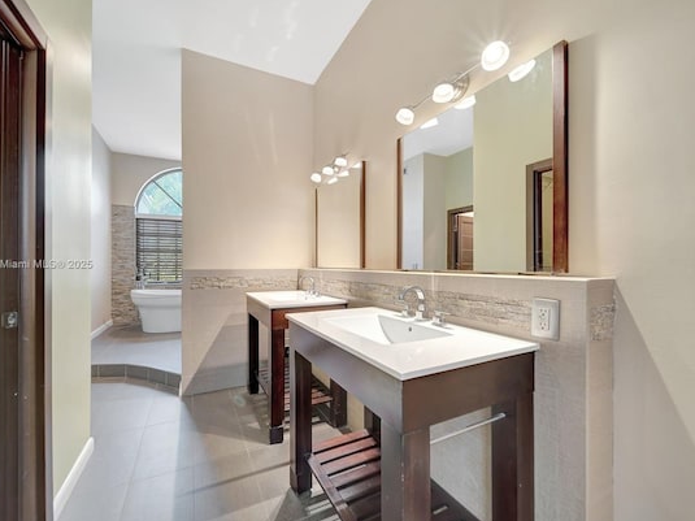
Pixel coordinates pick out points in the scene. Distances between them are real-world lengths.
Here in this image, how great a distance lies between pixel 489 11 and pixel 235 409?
106 inches

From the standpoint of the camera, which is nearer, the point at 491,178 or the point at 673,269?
the point at 673,269

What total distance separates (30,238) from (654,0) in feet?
6.85

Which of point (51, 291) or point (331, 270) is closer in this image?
point (51, 291)

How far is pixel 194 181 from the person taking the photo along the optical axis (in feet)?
8.14

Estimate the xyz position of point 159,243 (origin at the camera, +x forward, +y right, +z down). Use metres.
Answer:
(5.11, -3.18, -0.28)

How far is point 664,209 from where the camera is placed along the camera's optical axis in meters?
0.81

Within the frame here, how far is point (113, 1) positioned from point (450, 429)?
3.14m

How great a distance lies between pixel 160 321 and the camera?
13.6 ft

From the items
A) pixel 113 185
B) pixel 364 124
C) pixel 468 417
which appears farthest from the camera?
pixel 113 185

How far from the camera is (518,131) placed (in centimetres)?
116

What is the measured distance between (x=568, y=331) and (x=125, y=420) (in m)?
2.59

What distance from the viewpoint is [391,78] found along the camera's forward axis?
1.83 meters

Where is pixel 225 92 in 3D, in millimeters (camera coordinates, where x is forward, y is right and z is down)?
(2619, -1046, -1426)

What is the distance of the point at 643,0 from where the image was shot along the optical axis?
2.78 ft

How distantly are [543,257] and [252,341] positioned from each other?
2.09 metres

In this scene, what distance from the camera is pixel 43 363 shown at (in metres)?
1.15

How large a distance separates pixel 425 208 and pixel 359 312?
632 millimetres

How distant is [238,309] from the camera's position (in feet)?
8.56

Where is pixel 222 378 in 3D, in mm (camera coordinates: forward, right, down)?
(2566, -1062, 1006)

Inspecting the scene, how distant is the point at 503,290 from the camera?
1.08 meters

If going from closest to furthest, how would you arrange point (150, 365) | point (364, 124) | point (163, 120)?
1. point (364, 124)
2. point (150, 365)
3. point (163, 120)
